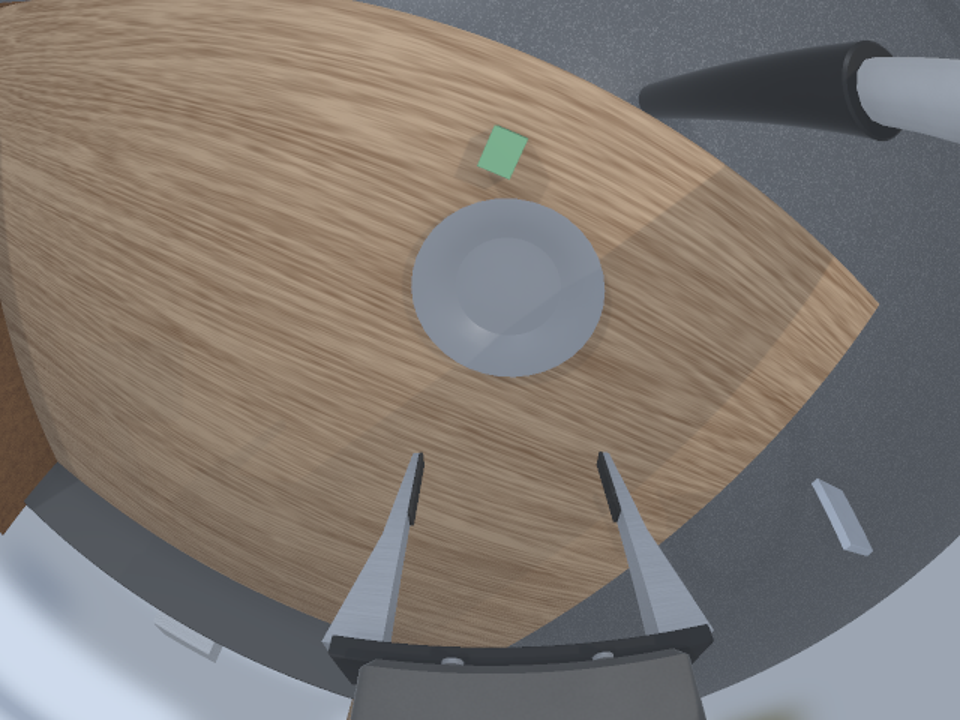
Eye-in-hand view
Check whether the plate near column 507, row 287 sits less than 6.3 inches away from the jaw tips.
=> no
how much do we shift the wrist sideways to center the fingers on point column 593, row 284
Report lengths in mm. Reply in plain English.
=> The off-center distance of point column 593, row 284 from the gripper centerline is 74 millimetres right.
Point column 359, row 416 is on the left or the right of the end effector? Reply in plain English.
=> To center on point column 359, row 416, the arm must translate left.
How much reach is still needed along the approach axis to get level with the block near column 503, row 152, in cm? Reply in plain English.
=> Along where the gripper points, the separation between its tips and the block near column 503, row 152 is 17.4 centimetres.
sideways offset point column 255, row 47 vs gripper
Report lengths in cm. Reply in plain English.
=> The left/right gap between the gripper fingers and point column 255, row 47 measures 20.5 centimetres left.
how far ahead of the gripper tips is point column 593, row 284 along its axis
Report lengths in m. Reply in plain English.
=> The axial distance from the jaws to point column 593, row 284 is 0.189 metres.
